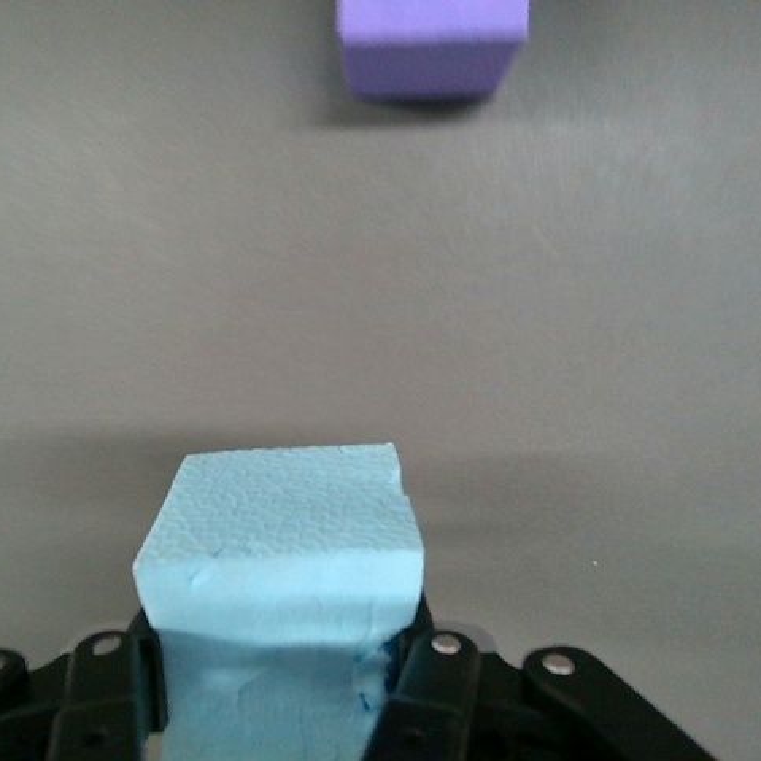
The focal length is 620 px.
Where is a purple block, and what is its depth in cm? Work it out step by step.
Location: (429, 45)
Edge pixels: (340, 50), (517, 50)
Span in the image = 517 − 340 = 177 px
Real span ≈ 6.2 cm
Depth = focal length × real span / span in the image = 620 × 6.2 / 177 = 21.7 cm
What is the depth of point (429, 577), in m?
0.29
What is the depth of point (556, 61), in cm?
25.2
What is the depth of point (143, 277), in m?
0.28
